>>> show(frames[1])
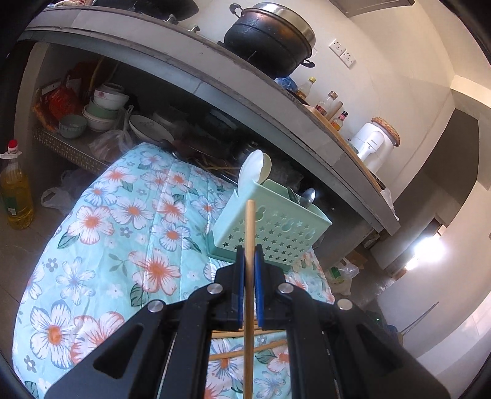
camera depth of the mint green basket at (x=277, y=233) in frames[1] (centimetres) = 29.8
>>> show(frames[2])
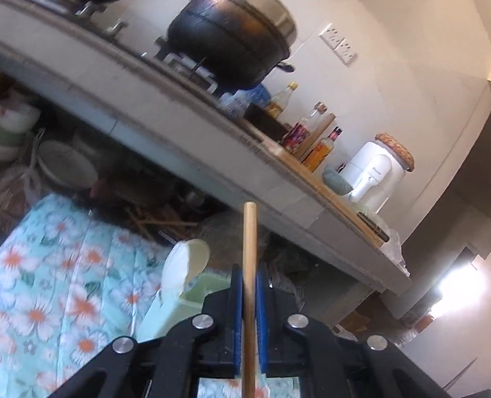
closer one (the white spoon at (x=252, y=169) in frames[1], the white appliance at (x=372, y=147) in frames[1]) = white spoon
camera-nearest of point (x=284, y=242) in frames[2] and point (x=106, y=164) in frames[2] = point (x=106, y=164) in frames[2]
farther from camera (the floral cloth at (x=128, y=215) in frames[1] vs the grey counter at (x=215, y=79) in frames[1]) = grey counter
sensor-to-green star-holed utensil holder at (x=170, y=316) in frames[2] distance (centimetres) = 22.7
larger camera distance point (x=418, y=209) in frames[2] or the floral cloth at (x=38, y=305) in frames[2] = point (x=418, y=209) in frames[2]
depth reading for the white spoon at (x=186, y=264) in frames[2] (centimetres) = 24.0
